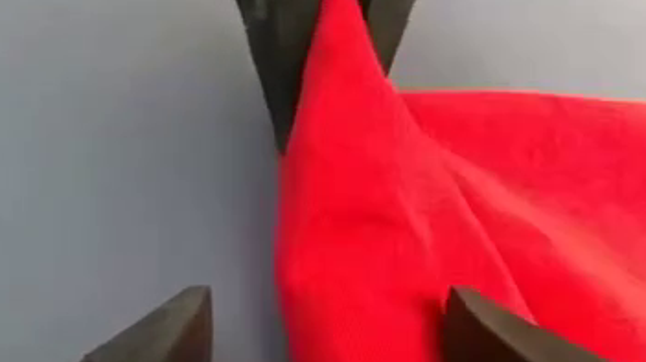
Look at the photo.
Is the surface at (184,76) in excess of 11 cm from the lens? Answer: yes
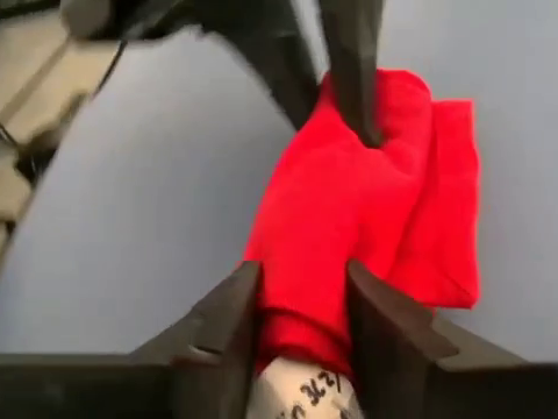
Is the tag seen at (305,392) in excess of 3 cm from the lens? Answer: yes
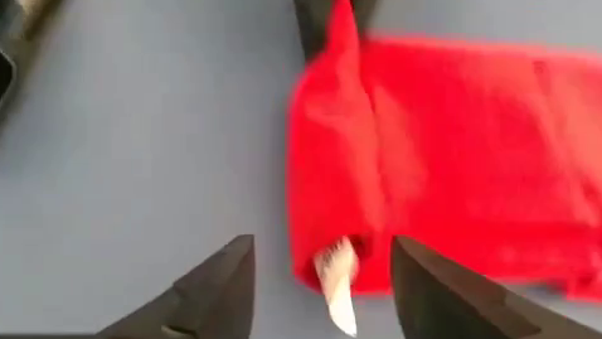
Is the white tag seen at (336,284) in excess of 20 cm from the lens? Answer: no
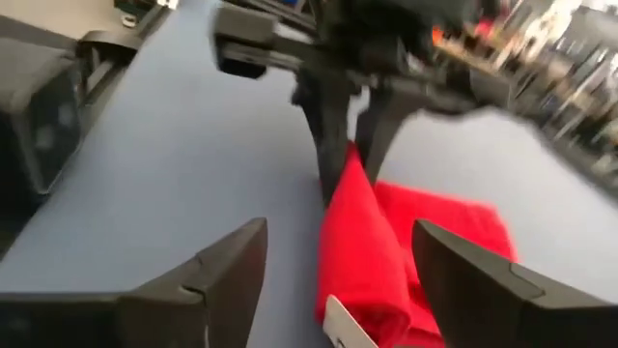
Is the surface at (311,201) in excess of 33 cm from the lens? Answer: no
